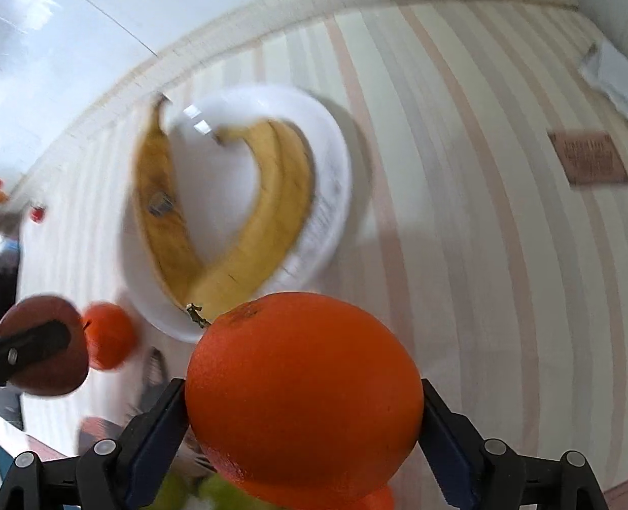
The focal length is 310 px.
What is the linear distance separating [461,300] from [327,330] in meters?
0.126

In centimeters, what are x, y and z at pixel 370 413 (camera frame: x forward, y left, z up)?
(7.6, -1.6, -4.2)

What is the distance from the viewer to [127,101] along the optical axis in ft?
1.110

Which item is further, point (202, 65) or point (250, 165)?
point (202, 65)

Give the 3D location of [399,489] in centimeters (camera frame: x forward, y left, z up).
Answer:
(15.5, -5.9, -14.9)

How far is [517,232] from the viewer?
17.6 centimetres

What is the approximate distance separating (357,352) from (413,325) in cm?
11.2

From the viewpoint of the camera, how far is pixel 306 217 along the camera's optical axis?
20.8cm

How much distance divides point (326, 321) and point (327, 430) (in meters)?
0.031

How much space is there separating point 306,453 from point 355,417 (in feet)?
0.055

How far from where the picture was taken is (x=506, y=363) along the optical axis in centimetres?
15.8

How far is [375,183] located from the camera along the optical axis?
215 mm

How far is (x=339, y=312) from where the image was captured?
95 millimetres

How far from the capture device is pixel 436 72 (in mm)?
223

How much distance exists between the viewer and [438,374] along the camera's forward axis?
171 mm

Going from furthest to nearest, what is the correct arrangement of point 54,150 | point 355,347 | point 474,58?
point 54,150, point 474,58, point 355,347

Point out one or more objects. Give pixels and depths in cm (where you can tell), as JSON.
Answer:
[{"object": "white tiled wall", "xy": [22, 71]}, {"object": "flowered white plate", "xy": [330, 177], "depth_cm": 20.3}]

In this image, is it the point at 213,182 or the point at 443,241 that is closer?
the point at 443,241
